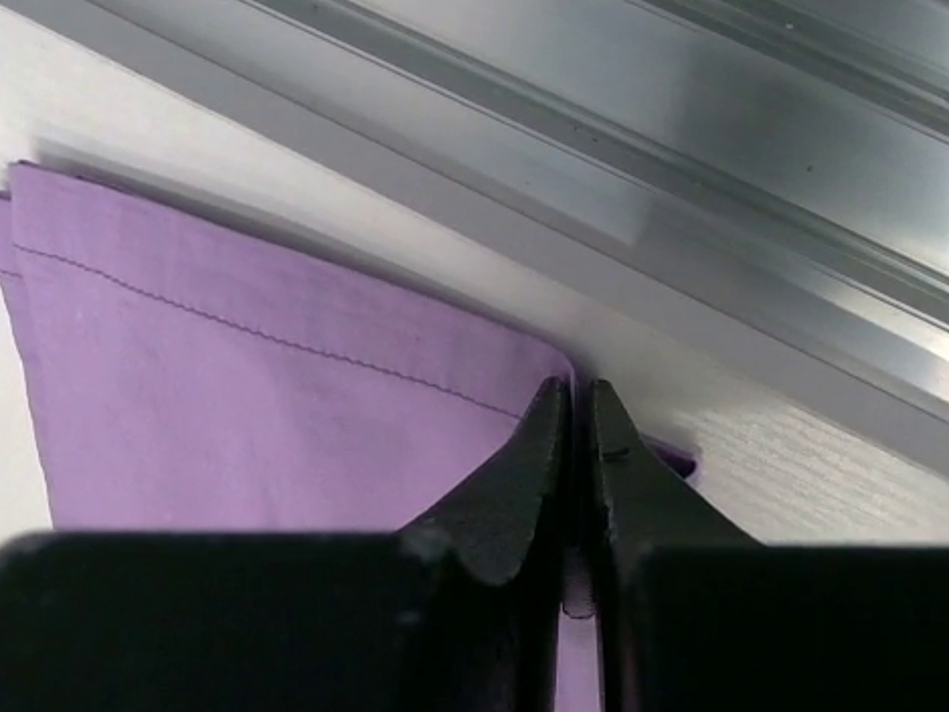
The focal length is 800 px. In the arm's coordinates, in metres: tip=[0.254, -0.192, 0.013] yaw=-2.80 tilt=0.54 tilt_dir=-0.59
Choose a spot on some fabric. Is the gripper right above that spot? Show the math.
Fabric: at (227, 379)
Spot straight below the gripper: (588, 381)
Gap right in the picture ≈ -0.089 m
Gap up in the picture ≈ -0.016 m
Picture right, in the arm's axes = (cos(yaw), sin(yaw)) = (cos(-2.80), sin(-2.80)) = (-0.942, -0.335)
Picture up, in the arm's axes = (-sin(yaw), cos(yaw)) = (0.335, -0.942)
Move = gap right * picture right + gap up * picture up = -0.089 * (-0.942, -0.335) + (-0.016) * (0.335, -0.942) = (0.078, 0.045) m
Target = tip + move = (0.254, -0.192) + (0.078, 0.045) = (0.332, -0.147) m
Distance to move = sqrt(0.078^2 + 0.045^2) = 0.090 m
Lined up (within 0.02 m)? 0.090 >= 0.02, so no
